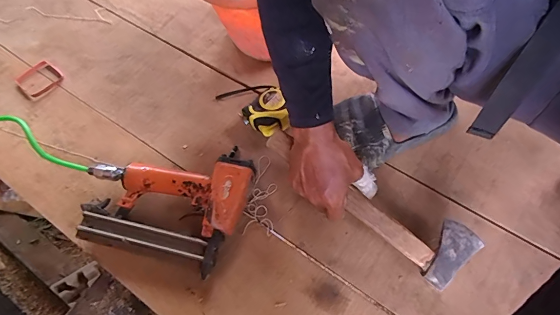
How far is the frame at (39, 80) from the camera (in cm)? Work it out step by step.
Opposite edges: (22, 92), (56, 67)
True size ≈ 8.4 cm
Size in the image = √((56 − 22)² + (92 − 67)²) = 42 px
Focal length ≈ 360 px
Depth = focal length × true size / size in the image = 360 × 8.4 / 42 = 72.0 cm
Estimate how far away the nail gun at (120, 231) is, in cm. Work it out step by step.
Opposite edges: (81, 205), (246, 204)
True size ≈ 25.1 cm
Size in the image = √((246 − 81)² + (205 − 204)²) = 165 px
Depth = focal length × true size / size in the image = 360 × 25.1 / 165 = 54.8 cm
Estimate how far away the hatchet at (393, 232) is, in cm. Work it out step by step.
Opposite edges: (276, 130), (452, 280)
True size ≈ 32.6 cm
Size in the image = √((452 − 276)² + (280 − 130)²) = 231 px
Depth = focal length × true size / size in the image = 360 × 32.6 / 231 = 50.8 cm
